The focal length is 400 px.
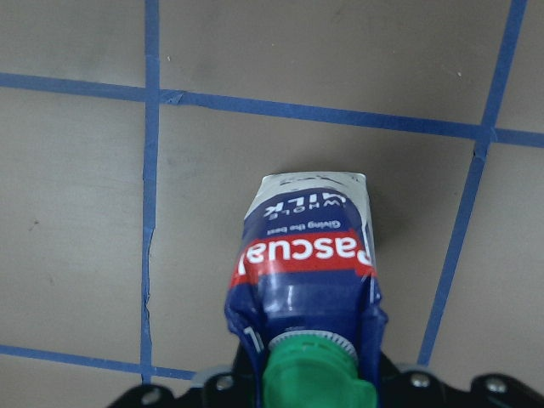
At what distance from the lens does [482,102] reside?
273 millimetres

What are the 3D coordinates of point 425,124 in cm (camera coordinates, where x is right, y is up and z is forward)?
(10.7, 5.6, 27.9)

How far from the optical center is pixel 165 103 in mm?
283

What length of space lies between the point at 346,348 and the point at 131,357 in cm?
28.6

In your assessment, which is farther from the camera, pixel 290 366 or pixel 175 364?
pixel 175 364

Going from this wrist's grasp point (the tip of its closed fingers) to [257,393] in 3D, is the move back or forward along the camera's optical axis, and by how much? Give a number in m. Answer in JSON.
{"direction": "back", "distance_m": 0.038}

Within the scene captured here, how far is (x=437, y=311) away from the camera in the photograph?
0.322m

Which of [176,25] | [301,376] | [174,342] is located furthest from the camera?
[174,342]

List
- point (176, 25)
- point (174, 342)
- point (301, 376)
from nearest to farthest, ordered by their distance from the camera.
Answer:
point (301, 376)
point (176, 25)
point (174, 342)

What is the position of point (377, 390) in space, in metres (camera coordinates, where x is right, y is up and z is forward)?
(0.031, -0.055, 0.116)

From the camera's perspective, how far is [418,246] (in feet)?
1.006

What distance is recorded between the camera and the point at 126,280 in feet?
1.076

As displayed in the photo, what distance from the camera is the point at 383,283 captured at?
0.317m

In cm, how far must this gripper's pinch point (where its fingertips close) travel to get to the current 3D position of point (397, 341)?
20.4

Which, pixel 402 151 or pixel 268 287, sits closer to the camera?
pixel 268 287

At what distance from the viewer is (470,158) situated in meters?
0.285

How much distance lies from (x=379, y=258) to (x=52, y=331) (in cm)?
28.9

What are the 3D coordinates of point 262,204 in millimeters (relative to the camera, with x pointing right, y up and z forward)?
(-6, 0, 188)

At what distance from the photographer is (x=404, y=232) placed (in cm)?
30.4

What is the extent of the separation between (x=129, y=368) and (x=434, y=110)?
33.1 cm

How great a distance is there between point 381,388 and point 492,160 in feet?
0.755

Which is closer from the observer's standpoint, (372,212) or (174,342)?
(372,212)

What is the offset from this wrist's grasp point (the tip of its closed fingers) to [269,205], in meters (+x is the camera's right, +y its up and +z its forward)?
(-0.014, 0.057, 0.017)

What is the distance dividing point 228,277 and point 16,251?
176 mm

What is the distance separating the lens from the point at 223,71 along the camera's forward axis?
27.5 cm

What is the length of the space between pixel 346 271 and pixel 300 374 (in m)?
0.035

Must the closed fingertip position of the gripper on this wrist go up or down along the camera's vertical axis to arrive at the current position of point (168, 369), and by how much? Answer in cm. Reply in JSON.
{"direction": "down", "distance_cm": 9.0}
